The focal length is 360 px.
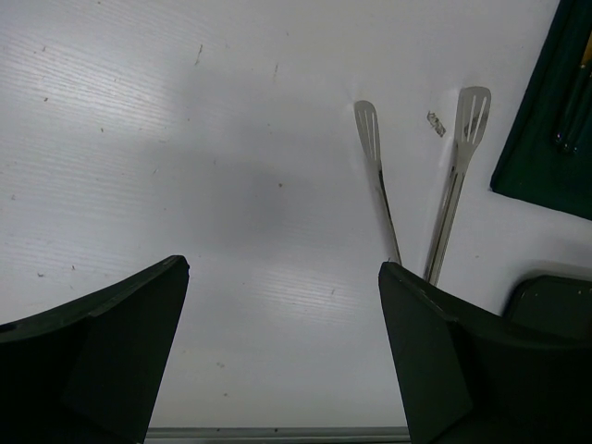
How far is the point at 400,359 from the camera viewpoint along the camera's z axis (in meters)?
0.122

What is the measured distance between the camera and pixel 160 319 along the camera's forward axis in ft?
0.396

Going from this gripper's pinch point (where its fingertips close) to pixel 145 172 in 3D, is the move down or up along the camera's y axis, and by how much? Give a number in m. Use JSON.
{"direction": "up", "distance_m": 0.061}

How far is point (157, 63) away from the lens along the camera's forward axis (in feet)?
0.930

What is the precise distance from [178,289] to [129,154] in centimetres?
19.8

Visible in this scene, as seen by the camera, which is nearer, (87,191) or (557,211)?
(87,191)

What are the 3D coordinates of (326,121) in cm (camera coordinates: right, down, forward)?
(2.9, -9.6, 33.6)

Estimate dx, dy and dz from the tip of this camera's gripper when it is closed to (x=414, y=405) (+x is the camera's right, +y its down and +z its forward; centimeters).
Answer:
(4.1, 3.7, -4.3)

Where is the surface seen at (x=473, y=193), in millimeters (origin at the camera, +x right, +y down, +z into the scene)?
(200, -36, 409)

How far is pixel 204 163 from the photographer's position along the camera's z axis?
1.037 ft

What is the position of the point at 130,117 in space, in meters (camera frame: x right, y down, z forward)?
(-0.132, -0.086, 0.289)

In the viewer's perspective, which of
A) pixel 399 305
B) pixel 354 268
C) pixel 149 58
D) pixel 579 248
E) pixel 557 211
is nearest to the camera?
pixel 399 305

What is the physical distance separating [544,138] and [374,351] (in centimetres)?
31.2

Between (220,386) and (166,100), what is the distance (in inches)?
11.51

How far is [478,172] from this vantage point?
403 mm

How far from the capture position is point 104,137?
288 mm

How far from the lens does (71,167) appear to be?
28.8 centimetres

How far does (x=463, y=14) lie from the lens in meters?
0.342

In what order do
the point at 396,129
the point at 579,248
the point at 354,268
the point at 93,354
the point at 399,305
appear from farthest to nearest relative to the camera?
the point at 579,248 > the point at 354,268 > the point at 396,129 > the point at 399,305 > the point at 93,354

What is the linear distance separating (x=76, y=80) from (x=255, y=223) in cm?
18.3

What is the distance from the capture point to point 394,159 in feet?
1.207

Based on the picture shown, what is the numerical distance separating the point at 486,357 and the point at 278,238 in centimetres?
29.3

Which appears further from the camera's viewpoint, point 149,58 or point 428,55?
point 428,55

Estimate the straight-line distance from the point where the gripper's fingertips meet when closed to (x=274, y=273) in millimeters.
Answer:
221

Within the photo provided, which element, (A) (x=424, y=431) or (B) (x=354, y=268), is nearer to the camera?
(A) (x=424, y=431)

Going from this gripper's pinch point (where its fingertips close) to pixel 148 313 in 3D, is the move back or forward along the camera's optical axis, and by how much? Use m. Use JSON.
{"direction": "back", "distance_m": 0.039}

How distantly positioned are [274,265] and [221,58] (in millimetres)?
193
